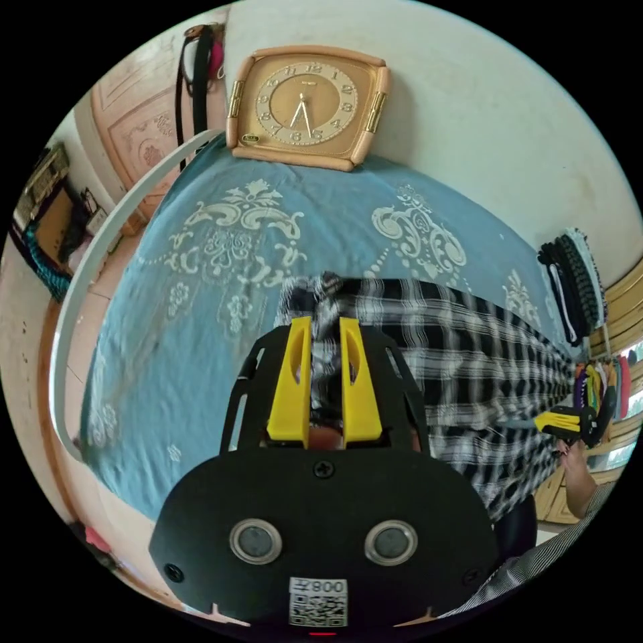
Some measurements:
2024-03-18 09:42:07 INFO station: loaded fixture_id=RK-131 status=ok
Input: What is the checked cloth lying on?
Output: It is lying on a blue sheet with a pale floral pattern.
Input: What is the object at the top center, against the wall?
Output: Clock
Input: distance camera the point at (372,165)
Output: The distance from the camera to the point at (372,165) is 49.9 cm.
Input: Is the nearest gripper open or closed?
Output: Its yellow jaws are slightly open, with checked fabric between them.
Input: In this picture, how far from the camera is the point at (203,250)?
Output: The z-distance from the camera to the point at (203,250) is 32.5 cm.
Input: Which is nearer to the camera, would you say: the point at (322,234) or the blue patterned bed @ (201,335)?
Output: Weighing the point at (322,234) against the blue patterned bed @ (201,335) for camera distance, the nearer is the blue patterned bed @ (201,335).
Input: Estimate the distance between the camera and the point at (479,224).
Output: The camera is separated from the point at (479,224) by 50.3 cm.
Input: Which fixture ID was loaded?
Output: RK-131
